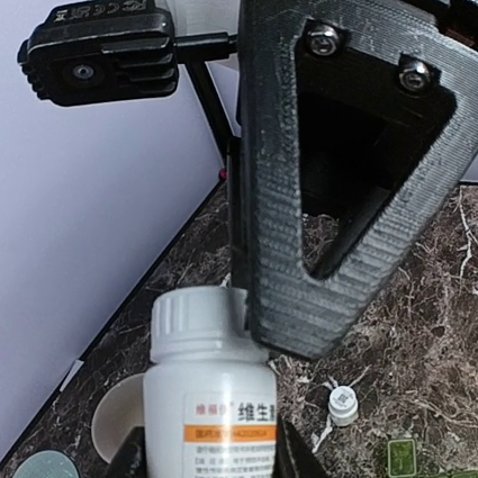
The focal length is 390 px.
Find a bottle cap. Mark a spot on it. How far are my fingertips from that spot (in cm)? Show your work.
Where the fingertips would meet: pixel (213, 441), depth ≈ 9.2 cm
Bottle cap: pixel (195, 319), depth ≈ 8.2 cm
Forward = object depth − fingertip depth = 8.2 − 9.2 = -1.0 cm
Right of the fingertips ≈ -0.4 cm
Down from the fingertips ≈ -3.6 cm
Total distance = √(forward² + right² + down²) = √((-1.0)² + (-0.4)² + (-3.6)²) = 3.8 cm
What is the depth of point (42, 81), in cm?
12.0
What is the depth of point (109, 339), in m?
0.576
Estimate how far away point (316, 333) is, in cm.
6.8
